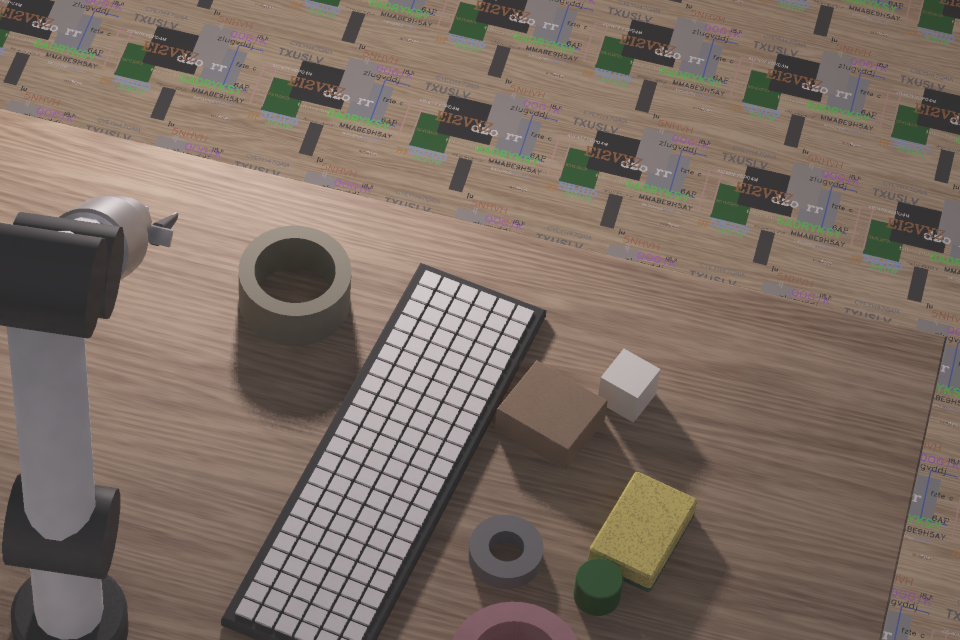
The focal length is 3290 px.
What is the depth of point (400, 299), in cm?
310.1
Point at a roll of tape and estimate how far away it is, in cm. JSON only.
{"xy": [505, 569], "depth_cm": 292.6}
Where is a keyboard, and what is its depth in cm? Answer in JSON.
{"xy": [386, 464], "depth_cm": 299.0}
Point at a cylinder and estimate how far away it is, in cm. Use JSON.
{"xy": [598, 587], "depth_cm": 290.5}
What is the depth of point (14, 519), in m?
2.71
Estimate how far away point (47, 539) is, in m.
2.71
